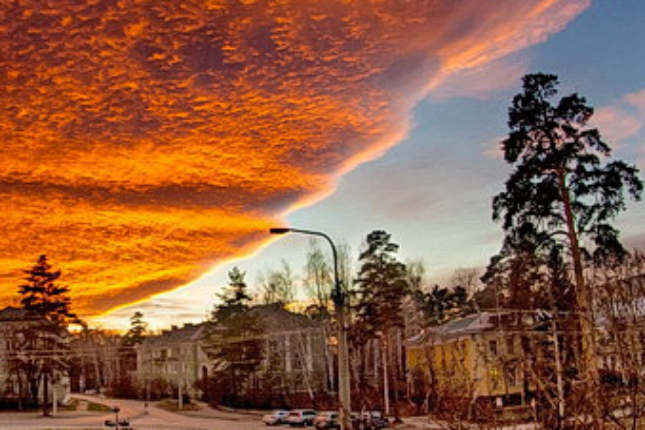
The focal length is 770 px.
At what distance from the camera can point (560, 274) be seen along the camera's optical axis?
3796 cm

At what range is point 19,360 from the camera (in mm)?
63912

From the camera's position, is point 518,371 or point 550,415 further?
point 518,371

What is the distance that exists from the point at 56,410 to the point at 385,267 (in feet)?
103

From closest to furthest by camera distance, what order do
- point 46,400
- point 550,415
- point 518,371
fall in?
point 550,415, point 518,371, point 46,400

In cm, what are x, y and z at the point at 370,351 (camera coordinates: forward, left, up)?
(7338, -405, -1279)

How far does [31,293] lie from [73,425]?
19.3 metres

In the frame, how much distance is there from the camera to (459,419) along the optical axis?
6.24m

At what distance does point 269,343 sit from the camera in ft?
234

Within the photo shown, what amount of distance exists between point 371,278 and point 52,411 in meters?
30.1

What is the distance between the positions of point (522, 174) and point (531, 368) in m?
30.7

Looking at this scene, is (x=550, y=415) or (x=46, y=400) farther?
(x=46, y=400)

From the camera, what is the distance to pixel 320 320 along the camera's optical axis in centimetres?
7341

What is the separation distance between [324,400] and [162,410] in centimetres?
1674

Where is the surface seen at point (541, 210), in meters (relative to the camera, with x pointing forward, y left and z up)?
(35.69, -9.21, 0.14)

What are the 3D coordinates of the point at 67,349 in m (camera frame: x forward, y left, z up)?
(67.76, 23.50, -12.42)

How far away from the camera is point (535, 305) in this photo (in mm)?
44779

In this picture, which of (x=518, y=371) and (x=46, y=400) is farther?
(x=46, y=400)

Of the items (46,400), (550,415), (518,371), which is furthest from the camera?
(46,400)

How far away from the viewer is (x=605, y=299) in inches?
472

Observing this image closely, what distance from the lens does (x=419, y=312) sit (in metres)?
68.2

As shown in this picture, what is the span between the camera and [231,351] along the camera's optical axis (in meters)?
69.5

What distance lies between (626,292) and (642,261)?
6.28m
